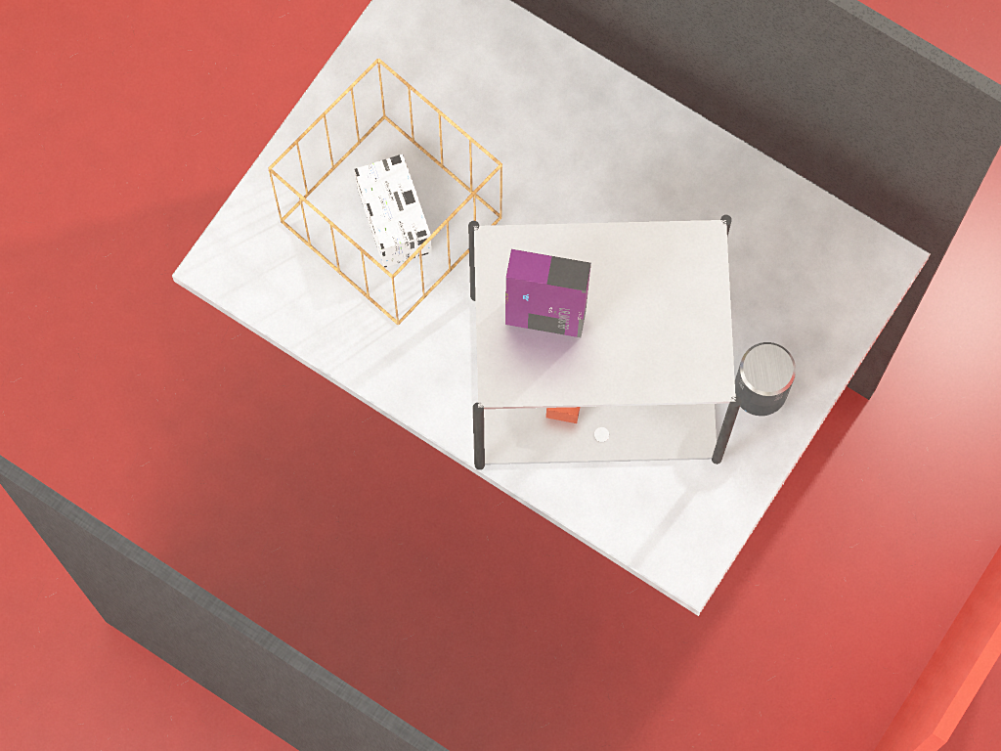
(1) So how far is the can seen at <764, 378> from the box seen at <546, 292>?
[A] 0.2 m
[B] 0.1 m
[C] 0.4 m
[D] 0.3 m
Solution: C
(2) So how far is the spot at pixel <406, 198> from the spot at pixel <771, 377>? Roughly is fine.
Solution: 0.6 m
(3) So how far is the spot at pixel <648, 193> from the spot at pixel <424, 698>?
[A] 0.6 m
[B] 0.4 m
[C] 0.2 m
[D] 1.1 m
Solution: D
